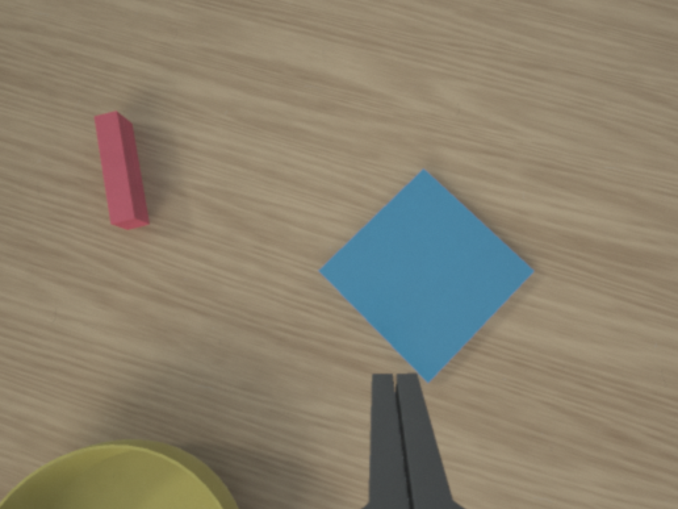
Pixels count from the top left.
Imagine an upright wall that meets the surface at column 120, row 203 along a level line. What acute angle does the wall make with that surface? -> roughly 90 degrees
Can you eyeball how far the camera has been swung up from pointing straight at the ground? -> roughly 11 degrees
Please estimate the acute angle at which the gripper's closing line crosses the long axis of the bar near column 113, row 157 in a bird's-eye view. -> roughly 76 degrees
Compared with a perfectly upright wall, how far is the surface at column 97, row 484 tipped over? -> roughly 90 degrees
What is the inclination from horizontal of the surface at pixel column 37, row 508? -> roughly 58 degrees
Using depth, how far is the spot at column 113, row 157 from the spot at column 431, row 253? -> roughly 0.183 m
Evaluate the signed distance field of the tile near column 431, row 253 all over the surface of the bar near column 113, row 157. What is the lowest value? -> roughly 0.102 m
